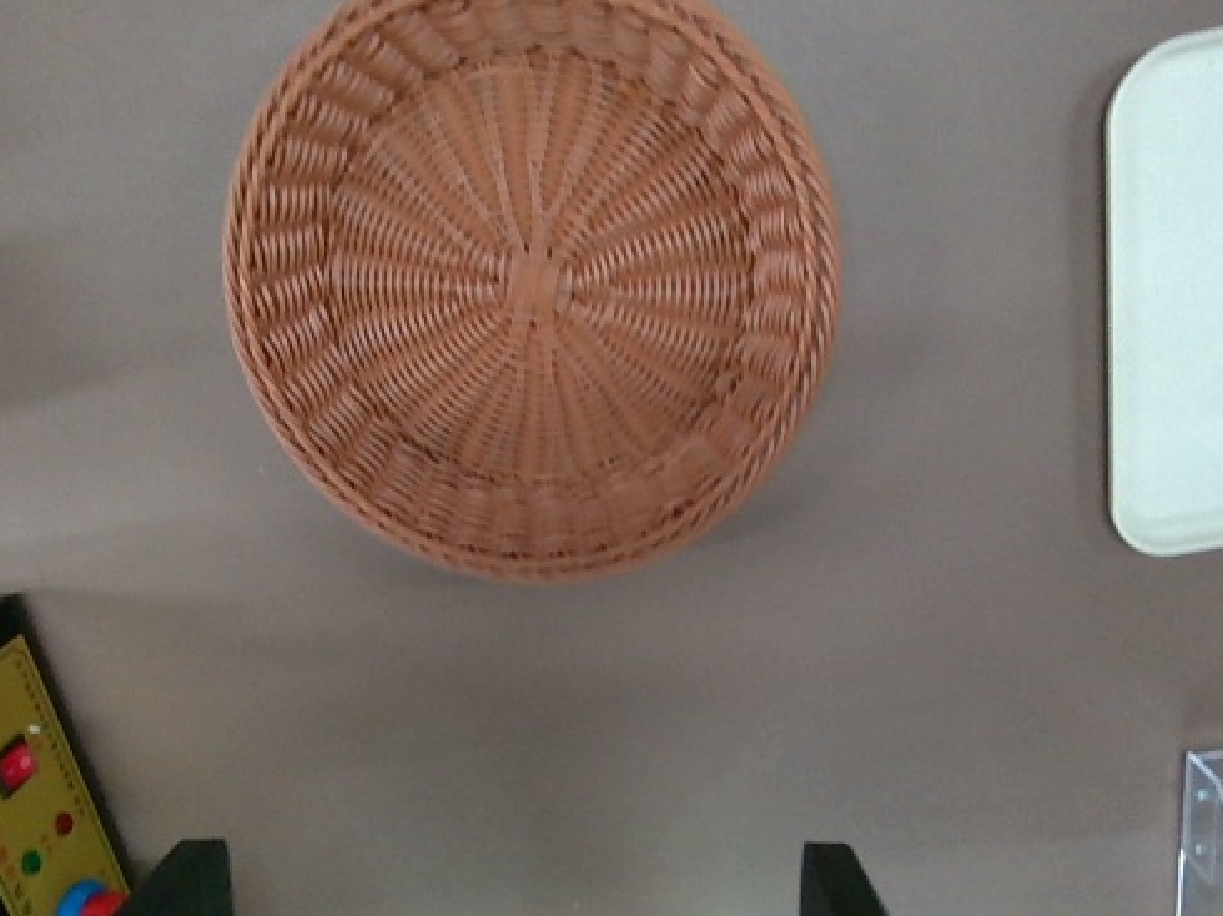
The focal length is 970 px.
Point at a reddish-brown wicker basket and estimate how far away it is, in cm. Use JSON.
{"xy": [530, 248], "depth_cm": 49.2}
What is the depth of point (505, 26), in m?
0.440
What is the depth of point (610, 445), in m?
0.529
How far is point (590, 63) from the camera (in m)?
0.458
